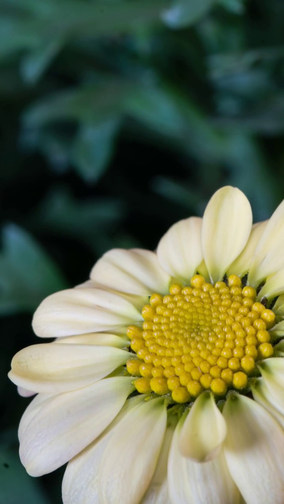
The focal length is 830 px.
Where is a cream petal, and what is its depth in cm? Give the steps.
Position in the image: (64, 365)
Edges: (9, 373), (130, 358)
Span in pixels = sqrt((130 - 9)^2 + (373 - 358)^2) = 122 px
Actual span ≈ 1.3 cm
Distance from the camera = focal length * actual span / span in pixels = 830 * 1.3 / 122 = 8.8 cm
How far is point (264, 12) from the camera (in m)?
0.168
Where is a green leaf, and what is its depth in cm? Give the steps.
Position in the image: (82, 103)
Edges: (23, 118), (133, 88)
Span in pixels = sqrt((133 - 23)^2 + (118 - 88)^2) = 114 px
Actual span ≈ 2.3 cm
Distance from the camera = focal length * actual span / span in pixels = 830 * 2.3 / 114 = 16.7 cm
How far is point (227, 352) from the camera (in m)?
0.089
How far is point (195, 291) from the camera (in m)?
0.097
